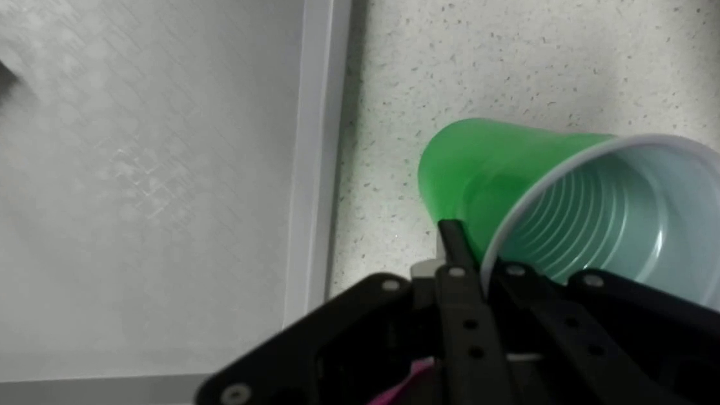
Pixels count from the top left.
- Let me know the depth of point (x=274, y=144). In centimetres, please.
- 24.4 cm or so.
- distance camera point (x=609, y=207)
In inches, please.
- Estimated at 7.4 in.
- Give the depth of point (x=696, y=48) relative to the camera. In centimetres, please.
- It's roughly 27.2 cm from the lens.
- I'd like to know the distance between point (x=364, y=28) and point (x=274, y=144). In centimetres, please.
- ~7.4 cm
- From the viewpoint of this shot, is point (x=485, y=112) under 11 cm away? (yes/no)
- no
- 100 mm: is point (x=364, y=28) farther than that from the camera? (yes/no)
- yes
